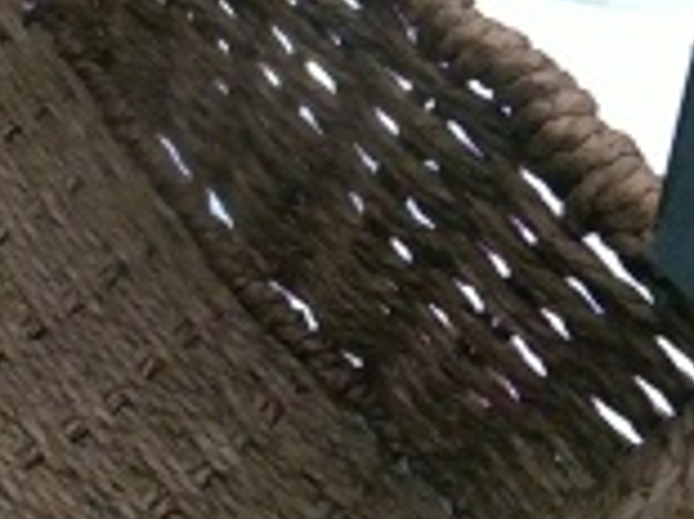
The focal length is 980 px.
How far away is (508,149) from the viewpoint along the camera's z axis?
5.78 inches

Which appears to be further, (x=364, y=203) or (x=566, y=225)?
(x=364, y=203)

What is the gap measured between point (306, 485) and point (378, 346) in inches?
1.44

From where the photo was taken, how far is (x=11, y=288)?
0.227 metres

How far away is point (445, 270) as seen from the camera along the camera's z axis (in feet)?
0.583

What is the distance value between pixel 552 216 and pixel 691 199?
0.045 meters

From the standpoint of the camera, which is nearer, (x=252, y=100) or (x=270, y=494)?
(x=252, y=100)

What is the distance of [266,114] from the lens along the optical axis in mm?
195

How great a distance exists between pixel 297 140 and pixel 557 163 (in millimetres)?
67

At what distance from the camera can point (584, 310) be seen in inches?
6.05

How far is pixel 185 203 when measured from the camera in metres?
0.243

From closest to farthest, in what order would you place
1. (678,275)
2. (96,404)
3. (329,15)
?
(678,275)
(329,15)
(96,404)

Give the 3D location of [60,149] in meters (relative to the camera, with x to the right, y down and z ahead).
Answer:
(-0.075, -0.029, 0.247)

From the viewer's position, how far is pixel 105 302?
0.757 ft

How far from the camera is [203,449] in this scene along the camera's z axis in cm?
22.0

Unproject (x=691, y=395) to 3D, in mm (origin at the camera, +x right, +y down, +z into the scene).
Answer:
(47, 19, 144)

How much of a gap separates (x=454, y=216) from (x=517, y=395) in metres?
0.037

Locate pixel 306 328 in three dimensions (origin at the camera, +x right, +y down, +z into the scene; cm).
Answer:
(-1.0, 1.6, 23.3)

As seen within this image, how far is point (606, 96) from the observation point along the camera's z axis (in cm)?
30.3

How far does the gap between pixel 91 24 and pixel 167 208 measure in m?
0.051

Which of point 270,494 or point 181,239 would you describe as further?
point 181,239

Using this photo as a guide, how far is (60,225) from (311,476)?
8.6cm

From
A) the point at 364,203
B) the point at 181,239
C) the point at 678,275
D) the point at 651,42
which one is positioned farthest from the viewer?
the point at 651,42
